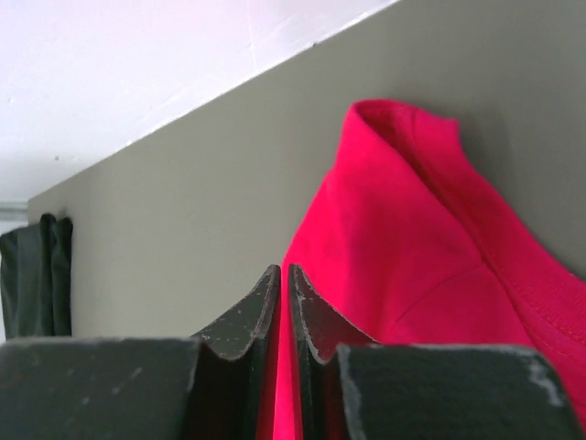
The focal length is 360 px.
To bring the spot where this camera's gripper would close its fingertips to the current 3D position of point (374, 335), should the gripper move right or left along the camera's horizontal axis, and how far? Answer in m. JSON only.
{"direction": "right", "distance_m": 0.038}

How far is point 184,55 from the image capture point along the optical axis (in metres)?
0.204

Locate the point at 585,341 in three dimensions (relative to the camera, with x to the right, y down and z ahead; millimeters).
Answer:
(92, 37, 111)

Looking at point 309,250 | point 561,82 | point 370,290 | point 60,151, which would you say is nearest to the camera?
point 561,82

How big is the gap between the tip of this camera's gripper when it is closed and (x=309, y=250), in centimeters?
3.1

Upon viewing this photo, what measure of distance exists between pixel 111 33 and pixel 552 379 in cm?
21.8

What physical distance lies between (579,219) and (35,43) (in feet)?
0.841

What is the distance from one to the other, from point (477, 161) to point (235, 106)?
0.507 feet

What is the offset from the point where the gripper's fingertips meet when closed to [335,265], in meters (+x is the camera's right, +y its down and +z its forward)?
(0.023, -0.001, 0.015)

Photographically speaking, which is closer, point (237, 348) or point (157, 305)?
point (237, 348)

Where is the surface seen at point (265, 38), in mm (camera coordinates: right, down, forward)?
(-14, -99, 191)

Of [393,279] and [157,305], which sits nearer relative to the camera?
[393,279]

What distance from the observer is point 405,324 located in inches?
5.65

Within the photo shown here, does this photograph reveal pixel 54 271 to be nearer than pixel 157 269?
No

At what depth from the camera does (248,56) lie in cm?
20.7

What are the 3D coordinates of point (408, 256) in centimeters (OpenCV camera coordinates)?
(4.6, 1.3, 14.3)

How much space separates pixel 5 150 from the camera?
1.162 ft

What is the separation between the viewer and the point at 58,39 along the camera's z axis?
0.183 m

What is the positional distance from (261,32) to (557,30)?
0.129 metres

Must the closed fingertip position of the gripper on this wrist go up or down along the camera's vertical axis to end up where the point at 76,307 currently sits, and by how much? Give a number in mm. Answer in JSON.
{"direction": "down", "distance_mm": 81}

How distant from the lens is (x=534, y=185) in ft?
0.415

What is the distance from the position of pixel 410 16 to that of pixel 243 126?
0.114 meters

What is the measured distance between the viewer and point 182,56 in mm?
205

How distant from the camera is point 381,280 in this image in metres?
0.152

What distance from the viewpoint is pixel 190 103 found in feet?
0.861

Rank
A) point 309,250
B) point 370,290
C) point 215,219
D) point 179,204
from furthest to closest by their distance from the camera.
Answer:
1. point 179,204
2. point 215,219
3. point 309,250
4. point 370,290

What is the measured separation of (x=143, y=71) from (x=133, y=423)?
23.5 cm
